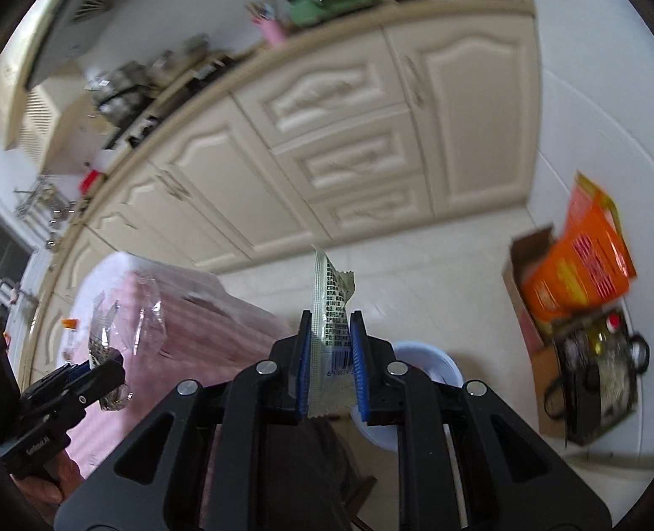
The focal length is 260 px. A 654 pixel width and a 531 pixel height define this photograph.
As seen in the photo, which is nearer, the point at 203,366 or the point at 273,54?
the point at 203,366

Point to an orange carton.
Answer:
(579, 267)

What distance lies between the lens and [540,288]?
0.53 m

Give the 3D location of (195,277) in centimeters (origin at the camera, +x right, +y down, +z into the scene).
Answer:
(-23.8, 2.4, 42.8)

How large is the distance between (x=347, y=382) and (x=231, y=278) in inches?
50.47

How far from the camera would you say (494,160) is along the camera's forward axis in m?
0.65

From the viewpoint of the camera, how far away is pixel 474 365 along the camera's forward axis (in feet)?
2.16

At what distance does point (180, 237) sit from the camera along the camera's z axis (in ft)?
3.46

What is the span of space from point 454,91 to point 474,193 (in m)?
0.39

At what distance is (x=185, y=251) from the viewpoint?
114.7cm

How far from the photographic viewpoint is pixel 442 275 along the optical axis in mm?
854

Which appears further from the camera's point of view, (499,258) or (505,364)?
(499,258)

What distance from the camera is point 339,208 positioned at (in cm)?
88.5

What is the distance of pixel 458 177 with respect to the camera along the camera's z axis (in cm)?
72.6

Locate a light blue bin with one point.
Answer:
(436, 365)

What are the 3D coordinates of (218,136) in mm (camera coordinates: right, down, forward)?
(-315, -367, 634)

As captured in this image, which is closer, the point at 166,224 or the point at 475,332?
the point at 475,332

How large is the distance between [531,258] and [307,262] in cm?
89.2

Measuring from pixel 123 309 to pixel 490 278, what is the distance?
968mm
